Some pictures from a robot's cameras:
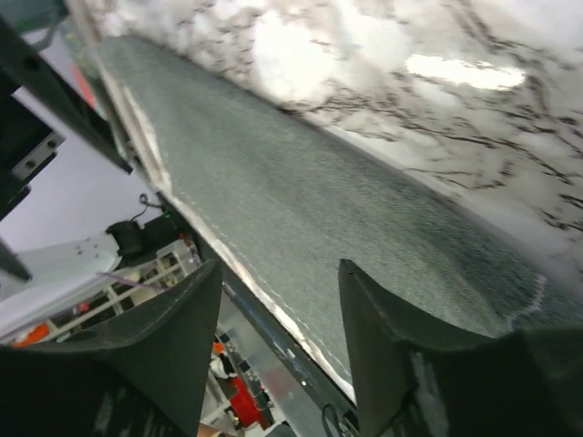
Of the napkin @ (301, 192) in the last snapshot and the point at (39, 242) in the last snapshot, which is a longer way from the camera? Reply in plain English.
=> The point at (39, 242) in the last snapshot is further away.
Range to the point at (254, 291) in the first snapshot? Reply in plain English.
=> About 49.7 cm from the camera.
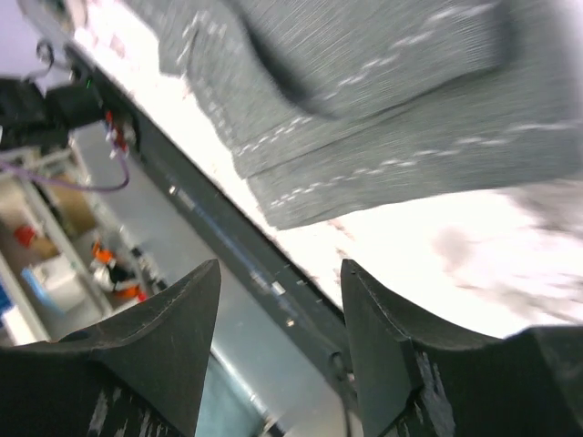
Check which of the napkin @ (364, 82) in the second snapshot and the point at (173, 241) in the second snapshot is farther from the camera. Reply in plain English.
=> The point at (173, 241) in the second snapshot, by depth.
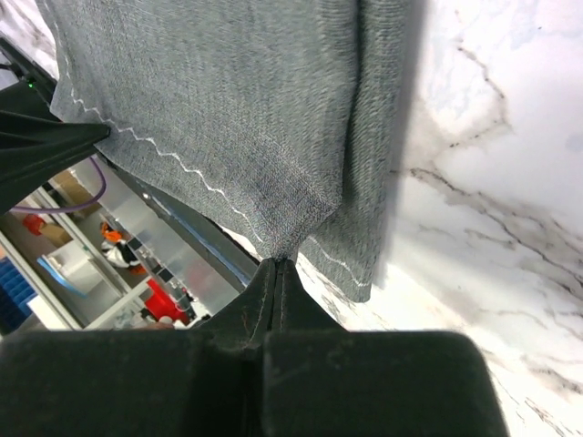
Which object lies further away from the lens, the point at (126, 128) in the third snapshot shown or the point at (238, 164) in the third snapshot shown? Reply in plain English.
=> The point at (126, 128) in the third snapshot shown, by depth.
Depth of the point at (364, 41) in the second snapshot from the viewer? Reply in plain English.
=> About 17.2 cm.
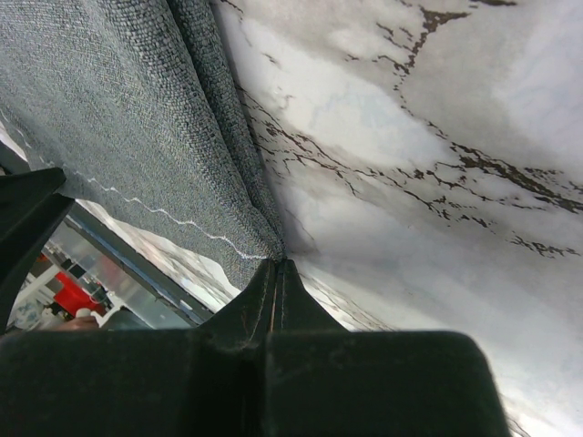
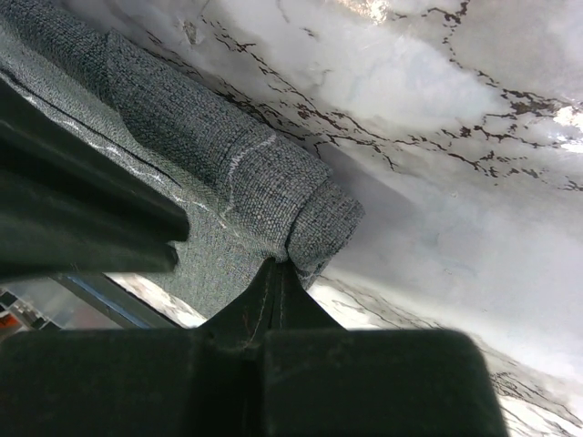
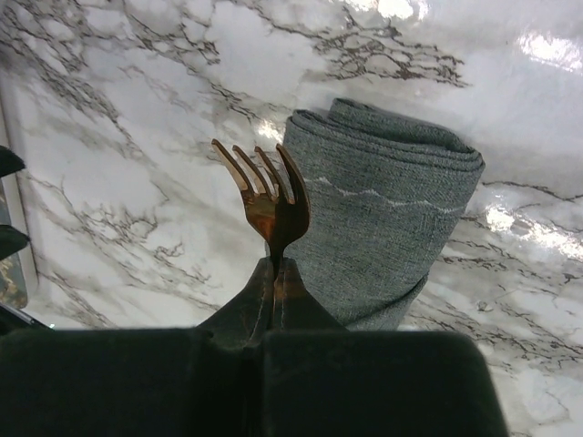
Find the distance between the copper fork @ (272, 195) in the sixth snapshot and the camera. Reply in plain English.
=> The camera is 12.7 cm from the copper fork @ (272, 195) in the sixth snapshot.
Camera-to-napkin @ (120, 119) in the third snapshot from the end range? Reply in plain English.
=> It's roughly 15.3 cm from the lens.
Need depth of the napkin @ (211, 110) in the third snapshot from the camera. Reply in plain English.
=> It's about 16.7 cm away.
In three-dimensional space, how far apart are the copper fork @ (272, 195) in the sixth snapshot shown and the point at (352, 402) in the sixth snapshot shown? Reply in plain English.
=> Roughly 10.1 cm.
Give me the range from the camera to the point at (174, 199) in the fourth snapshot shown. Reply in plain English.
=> 17.5 cm from the camera.
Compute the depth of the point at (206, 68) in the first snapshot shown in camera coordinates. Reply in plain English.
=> Roughly 25.8 cm.
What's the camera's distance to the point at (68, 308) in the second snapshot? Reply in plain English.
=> The depth is 204.7 cm.
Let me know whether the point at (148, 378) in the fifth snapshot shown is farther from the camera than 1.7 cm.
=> yes
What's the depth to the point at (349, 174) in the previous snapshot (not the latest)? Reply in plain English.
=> 11.4 cm.
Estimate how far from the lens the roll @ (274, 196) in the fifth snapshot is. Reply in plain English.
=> 10.1 cm from the camera.
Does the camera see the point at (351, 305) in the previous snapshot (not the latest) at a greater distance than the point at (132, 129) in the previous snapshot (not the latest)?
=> yes
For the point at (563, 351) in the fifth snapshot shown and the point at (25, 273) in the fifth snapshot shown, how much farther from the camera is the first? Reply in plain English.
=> The point at (563, 351) in the fifth snapshot shown sits 4.4 cm further back.
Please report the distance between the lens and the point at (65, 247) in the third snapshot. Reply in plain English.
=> It's roughly 211.1 cm from the lens.
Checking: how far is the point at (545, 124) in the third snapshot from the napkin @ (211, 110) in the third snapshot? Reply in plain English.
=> 13.2 cm or so.
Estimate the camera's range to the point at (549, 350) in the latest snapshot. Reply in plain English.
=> Estimated at 19.2 cm.
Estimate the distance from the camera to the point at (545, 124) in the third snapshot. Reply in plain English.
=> The depth is 8.2 cm.
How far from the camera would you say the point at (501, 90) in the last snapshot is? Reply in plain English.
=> The point at (501, 90) in the last snapshot sits about 14.9 cm away.
